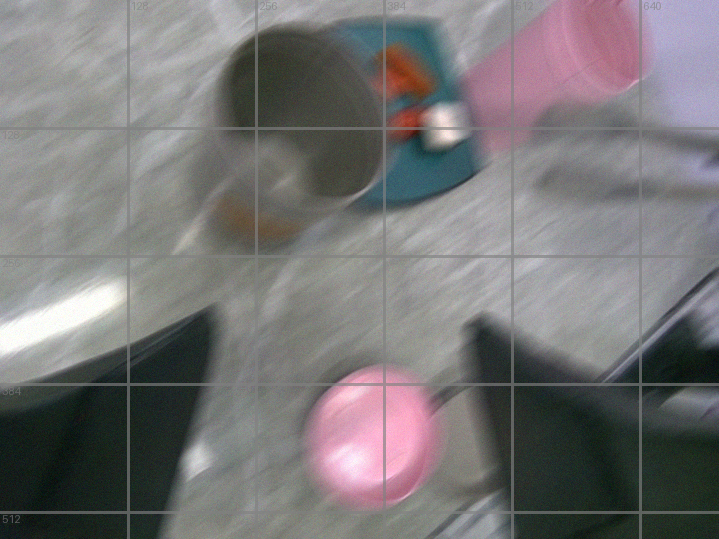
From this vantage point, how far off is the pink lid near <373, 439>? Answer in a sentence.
The depth of the pink lid near <373, 439> is 389 millimeters.
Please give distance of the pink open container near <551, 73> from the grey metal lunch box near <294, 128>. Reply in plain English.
Straight-line distance, the pink open container near <551, 73> to the grey metal lunch box near <294, 128>: 252 millimeters.
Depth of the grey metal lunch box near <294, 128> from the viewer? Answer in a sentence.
The camera sees the grey metal lunch box near <294, 128> at a depth of 352 millimeters.
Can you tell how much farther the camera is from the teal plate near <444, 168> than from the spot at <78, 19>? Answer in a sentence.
The teal plate near <444, 168> sits deeper in the scene than the spot at <78, 19>, by 123 millimeters.
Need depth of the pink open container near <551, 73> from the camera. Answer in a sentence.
From the viewpoint of this photo, the pink open container near <551, 73> is 412 millimeters away.
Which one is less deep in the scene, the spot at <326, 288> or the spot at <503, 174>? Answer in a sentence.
Out of the spot at <326, 288> and the spot at <503, 174>, closest to the camera is the spot at <326, 288>.
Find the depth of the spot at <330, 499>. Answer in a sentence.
The distance between the camera and the spot at <330, 499> comes out to 377 millimeters.
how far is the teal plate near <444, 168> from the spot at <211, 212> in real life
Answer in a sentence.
The direct distance between the spot at <211, 212> and the teal plate near <444, 168> works out to 254 millimeters.
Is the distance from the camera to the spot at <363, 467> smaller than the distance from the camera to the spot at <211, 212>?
nope
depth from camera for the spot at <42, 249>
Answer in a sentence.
In this image, the depth of the spot at <42, 249> is roughly 306 millimeters.
